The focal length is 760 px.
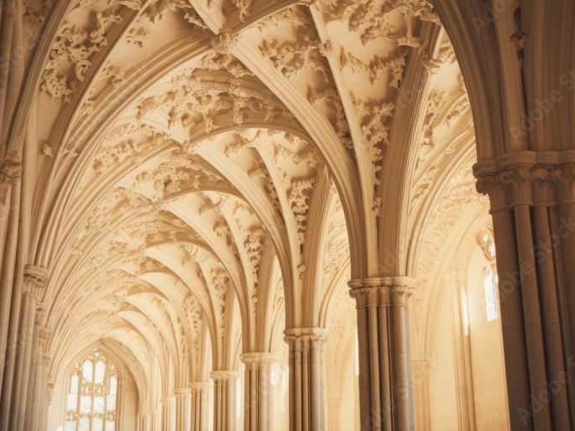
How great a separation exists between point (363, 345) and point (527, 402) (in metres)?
5.67

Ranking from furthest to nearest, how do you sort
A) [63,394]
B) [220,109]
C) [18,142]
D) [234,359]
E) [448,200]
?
[63,394], [234,359], [448,200], [220,109], [18,142]

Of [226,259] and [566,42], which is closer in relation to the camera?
[566,42]

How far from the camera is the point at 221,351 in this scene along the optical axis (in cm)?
2307

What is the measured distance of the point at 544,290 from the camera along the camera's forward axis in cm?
716

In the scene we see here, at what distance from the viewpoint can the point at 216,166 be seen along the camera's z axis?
1631cm

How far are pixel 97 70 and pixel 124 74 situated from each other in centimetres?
73

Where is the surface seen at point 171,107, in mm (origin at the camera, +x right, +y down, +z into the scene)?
(-2202, -2062, 14600)

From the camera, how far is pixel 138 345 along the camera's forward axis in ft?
127

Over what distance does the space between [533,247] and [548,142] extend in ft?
3.70

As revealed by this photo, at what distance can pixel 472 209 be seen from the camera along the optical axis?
18866 millimetres

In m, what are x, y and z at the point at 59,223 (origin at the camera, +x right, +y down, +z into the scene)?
(-3.96, 0.13, 13.49)

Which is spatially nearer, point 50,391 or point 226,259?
point 226,259

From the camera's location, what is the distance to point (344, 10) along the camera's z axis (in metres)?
11.3

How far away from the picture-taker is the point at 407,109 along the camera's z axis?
12.3 metres

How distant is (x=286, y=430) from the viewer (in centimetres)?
3016

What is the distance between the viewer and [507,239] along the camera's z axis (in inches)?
297

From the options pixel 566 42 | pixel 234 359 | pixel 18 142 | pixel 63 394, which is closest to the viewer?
pixel 566 42

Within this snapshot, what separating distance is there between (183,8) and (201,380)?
18462 millimetres

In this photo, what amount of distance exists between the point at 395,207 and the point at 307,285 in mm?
4223

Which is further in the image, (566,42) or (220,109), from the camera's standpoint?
(220,109)

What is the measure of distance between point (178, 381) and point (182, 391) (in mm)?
500

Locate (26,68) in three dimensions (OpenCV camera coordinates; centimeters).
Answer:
(-345, -195, 1027)
